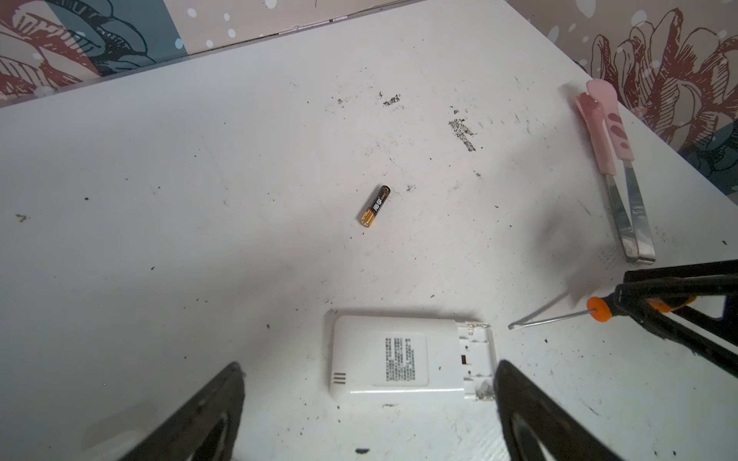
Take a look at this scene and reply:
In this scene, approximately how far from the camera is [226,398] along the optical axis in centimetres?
8.3

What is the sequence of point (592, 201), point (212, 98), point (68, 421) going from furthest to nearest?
point (592, 201) > point (212, 98) > point (68, 421)

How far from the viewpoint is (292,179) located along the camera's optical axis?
246 millimetres

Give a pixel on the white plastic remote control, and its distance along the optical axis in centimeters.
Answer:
(395,359), 18.4 centimeters

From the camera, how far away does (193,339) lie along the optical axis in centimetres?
18.2

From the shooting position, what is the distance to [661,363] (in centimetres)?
23.6

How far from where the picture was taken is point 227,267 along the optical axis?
0.20 meters

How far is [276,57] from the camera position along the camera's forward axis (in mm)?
306

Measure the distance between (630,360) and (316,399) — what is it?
27.7cm

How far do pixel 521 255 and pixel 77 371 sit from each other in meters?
0.35

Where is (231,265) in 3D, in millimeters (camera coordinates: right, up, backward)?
(-108, -30, -206)

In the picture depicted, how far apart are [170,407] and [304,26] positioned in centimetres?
42.5

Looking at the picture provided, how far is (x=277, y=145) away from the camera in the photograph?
25.8 cm

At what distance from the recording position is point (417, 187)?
0.27 meters

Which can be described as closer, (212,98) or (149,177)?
(149,177)

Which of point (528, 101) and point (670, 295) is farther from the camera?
point (528, 101)

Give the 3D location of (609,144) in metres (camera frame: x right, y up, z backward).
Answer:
(0.299, 0.092, -0.319)

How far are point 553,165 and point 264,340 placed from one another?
0.36 meters
